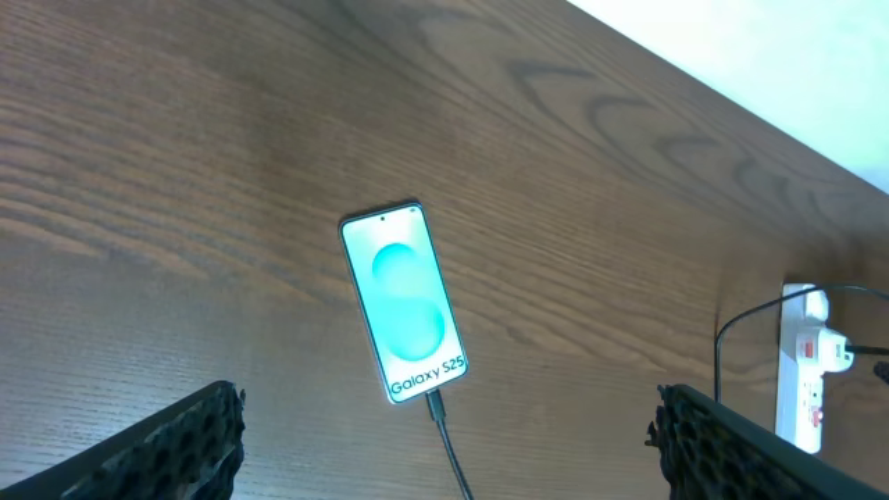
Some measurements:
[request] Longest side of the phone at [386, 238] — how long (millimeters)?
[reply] Best guess, 148 millimeters.
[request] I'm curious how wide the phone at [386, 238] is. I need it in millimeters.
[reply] About 68 millimeters, judging by the image.
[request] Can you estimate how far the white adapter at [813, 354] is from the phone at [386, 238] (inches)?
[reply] It's about 20.5 inches.
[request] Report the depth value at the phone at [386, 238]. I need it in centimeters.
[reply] Approximately 35.2 centimeters.
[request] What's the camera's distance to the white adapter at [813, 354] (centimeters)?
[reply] Looks like 52.3 centimeters.
